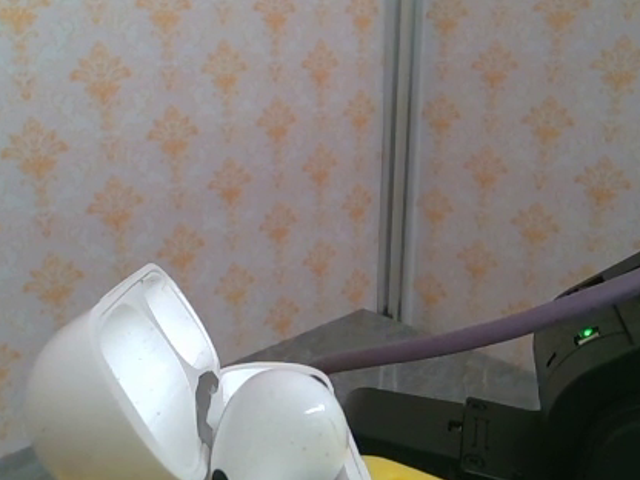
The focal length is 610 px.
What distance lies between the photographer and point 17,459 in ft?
1.79

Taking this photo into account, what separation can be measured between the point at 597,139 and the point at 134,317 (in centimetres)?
70.3

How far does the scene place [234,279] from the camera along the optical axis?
2.351 ft

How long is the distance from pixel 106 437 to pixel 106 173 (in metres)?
0.56

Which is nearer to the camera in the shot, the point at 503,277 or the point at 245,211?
the point at 245,211

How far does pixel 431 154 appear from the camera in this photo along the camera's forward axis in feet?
2.75

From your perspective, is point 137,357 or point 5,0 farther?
point 5,0

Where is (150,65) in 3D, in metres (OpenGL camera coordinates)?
(-0.166, 0.170, -0.586)

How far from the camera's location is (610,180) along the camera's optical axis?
68.5cm

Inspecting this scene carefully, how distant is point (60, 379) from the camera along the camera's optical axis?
0.189 feet

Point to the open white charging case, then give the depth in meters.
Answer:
[117, 402], 0.058 meters

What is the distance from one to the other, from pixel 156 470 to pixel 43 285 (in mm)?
547

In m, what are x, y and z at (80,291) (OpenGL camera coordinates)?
(-0.236, -0.051, -0.578)

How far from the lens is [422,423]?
23.2cm

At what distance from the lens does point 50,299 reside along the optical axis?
1.828ft

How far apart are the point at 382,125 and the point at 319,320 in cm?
28.3

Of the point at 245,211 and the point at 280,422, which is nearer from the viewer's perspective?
the point at 280,422

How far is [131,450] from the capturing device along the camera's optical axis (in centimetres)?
5.9
